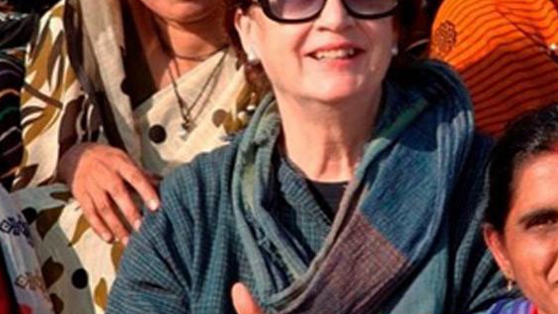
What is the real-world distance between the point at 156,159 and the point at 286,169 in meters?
0.77

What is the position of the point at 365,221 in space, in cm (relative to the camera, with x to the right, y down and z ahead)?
(16, 12, 523)

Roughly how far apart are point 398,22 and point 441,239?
1.51ft

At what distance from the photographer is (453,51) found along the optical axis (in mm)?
6188

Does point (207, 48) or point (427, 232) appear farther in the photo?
point (207, 48)

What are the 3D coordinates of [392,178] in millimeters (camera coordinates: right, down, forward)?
(210, 39, 5275)

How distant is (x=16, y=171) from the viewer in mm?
6112

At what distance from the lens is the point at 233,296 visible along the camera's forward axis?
507cm

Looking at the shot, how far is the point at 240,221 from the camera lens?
531 cm

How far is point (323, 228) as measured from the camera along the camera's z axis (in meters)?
5.30

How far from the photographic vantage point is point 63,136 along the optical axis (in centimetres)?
604

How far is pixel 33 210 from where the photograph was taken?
19.2 ft

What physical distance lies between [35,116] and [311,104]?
3.16 feet

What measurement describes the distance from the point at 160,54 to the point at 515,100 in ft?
2.55

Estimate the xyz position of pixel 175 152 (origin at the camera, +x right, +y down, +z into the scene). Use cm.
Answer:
(-22, -1, 608)

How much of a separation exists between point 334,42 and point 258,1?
0.62 ft

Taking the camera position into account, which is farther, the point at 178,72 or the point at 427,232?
the point at 178,72

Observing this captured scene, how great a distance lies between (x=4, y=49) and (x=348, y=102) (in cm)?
126

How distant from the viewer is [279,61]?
5355 mm

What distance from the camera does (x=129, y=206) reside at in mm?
5700
